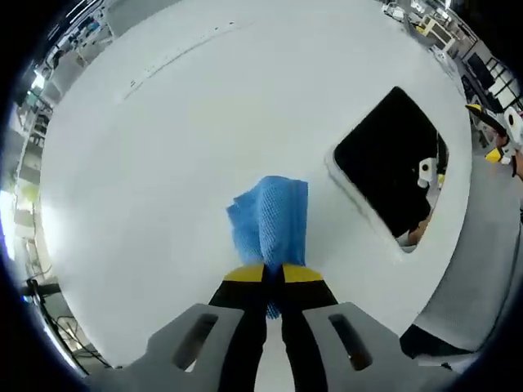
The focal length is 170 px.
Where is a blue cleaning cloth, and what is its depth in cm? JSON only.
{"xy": [272, 219], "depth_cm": 11.5}
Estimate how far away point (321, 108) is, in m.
0.184
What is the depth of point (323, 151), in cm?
17.4
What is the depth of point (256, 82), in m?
0.189
